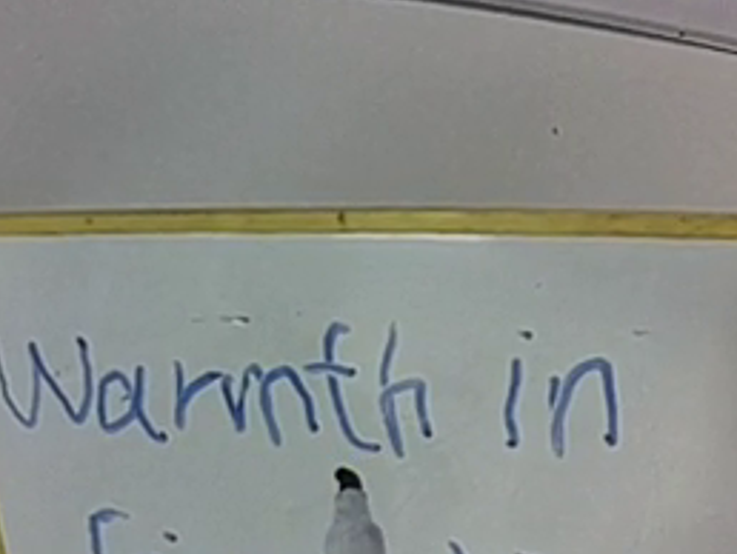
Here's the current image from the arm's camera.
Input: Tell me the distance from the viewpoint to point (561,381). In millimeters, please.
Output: 237
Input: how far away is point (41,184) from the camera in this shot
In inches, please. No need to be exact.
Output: 23
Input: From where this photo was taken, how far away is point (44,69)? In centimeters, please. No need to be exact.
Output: 68
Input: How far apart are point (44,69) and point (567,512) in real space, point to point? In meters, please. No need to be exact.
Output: 0.56
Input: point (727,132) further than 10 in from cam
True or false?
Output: true
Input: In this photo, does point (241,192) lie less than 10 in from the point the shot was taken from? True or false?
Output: false
